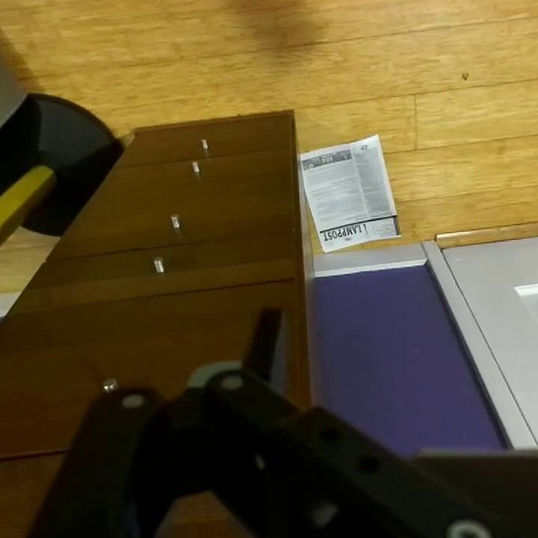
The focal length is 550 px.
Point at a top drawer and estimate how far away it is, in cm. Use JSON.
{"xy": [224, 137], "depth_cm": 116.8}
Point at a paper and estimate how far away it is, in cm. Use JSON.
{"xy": [344, 174], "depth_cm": 137.5}
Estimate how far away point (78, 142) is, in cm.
125.0
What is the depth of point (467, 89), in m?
1.295
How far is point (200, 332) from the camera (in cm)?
58.6
